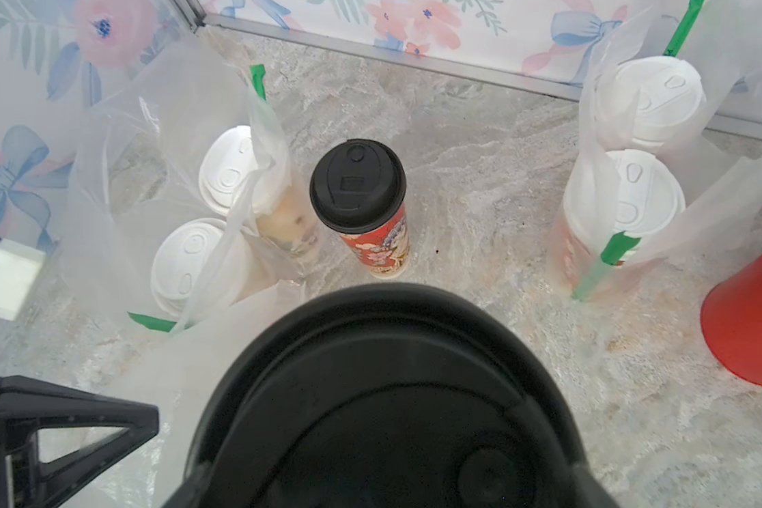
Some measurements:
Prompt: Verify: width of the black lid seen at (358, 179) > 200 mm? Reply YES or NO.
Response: NO

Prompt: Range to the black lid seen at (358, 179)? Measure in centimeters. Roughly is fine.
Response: I'd say 41 cm.

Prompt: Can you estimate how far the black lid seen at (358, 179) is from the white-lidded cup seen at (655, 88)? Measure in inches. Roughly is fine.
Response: 11 in

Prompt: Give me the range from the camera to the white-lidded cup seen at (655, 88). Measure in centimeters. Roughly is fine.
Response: I'd say 40 cm.

